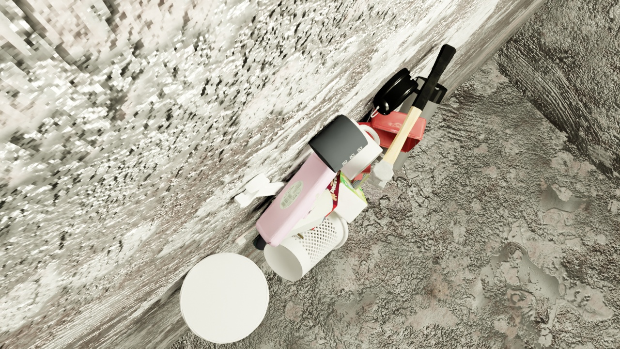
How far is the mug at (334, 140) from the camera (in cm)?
79.5
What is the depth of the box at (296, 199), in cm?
89.6
